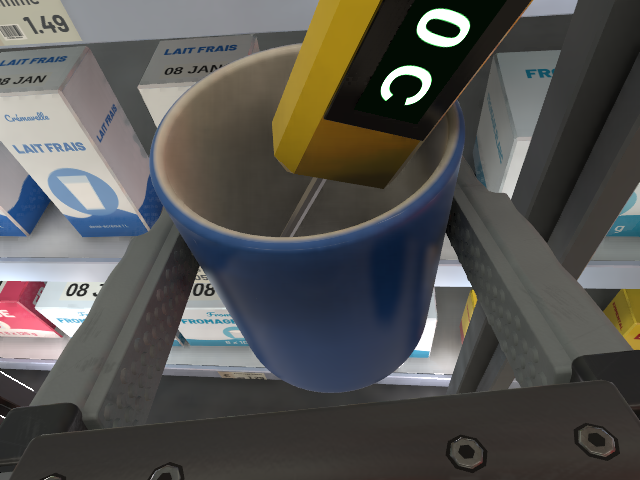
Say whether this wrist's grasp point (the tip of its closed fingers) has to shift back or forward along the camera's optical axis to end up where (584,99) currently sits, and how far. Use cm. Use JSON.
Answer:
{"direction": "forward", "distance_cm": 3.4}

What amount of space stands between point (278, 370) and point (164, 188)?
82mm

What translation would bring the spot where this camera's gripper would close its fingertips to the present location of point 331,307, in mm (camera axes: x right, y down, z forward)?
(4, 37, -53)

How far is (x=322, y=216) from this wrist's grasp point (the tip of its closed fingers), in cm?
3.4

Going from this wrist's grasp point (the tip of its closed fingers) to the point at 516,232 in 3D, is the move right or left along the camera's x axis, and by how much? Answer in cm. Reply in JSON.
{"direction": "right", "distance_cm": 4.8}

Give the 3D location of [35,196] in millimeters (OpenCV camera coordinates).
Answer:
(-352, -54, 568)

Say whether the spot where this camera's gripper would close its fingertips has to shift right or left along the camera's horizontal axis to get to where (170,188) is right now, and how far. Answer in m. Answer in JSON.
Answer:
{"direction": "left", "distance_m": 0.034}

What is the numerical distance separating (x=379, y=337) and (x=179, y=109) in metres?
0.087

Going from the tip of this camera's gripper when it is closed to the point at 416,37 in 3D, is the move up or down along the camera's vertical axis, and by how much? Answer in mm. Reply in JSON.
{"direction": "up", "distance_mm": 18}

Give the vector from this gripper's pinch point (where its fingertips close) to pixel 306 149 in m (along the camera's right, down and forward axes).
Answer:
(-0.002, -0.002, -0.057)

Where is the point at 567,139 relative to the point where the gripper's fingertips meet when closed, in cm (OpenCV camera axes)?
(11.9, -2.8, 5.2)

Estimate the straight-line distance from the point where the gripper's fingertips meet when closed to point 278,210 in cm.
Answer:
2.7

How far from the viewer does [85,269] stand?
21.09 inches

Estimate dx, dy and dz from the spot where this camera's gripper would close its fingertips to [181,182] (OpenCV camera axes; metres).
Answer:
(-0.037, 0.004, -0.040)

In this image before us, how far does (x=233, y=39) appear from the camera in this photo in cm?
40.2

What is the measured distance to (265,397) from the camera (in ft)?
2.515

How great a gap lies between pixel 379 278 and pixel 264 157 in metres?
0.076

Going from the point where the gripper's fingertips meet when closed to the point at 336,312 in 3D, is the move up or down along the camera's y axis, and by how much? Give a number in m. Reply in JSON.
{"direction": "down", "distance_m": 0.038}

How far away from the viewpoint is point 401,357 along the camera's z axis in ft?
0.533

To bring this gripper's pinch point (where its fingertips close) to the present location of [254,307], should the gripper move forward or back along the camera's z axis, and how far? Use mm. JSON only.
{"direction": "back", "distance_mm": 47}
